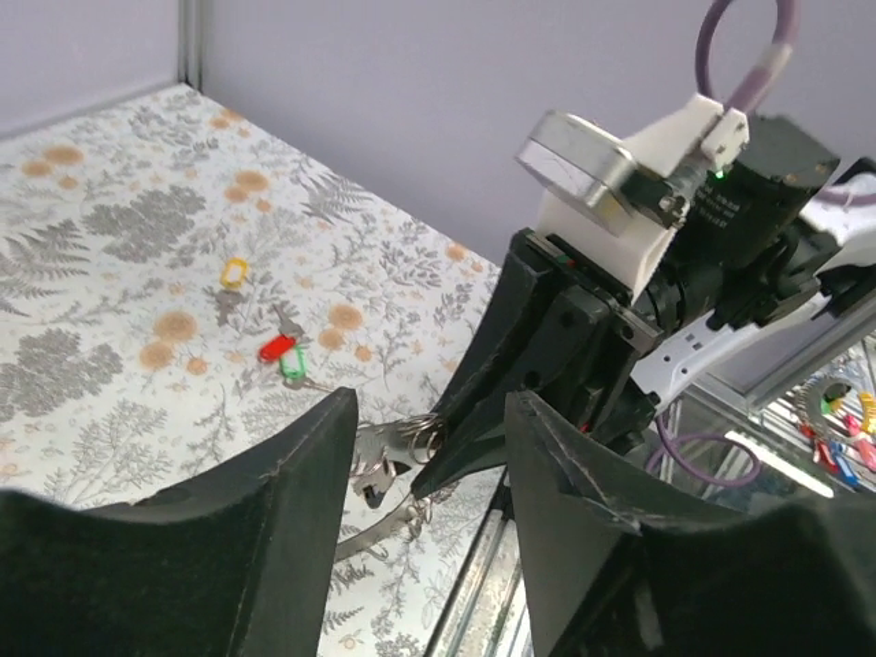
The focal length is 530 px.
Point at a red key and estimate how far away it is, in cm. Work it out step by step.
Pixel: (268, 355)
Endpoints: (261, 360), (290, 337)
Size in pixels = √((290 - 261)² + (360 - 337)²) = 37 px
Real size ≈ 4.0 cm
Distance from the camera = focal length × real size / size in pixels = 530 × 4.0 / 37 = 57.3 cm
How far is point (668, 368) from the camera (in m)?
0.478
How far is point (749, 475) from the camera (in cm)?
66.8
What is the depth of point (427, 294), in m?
0.702
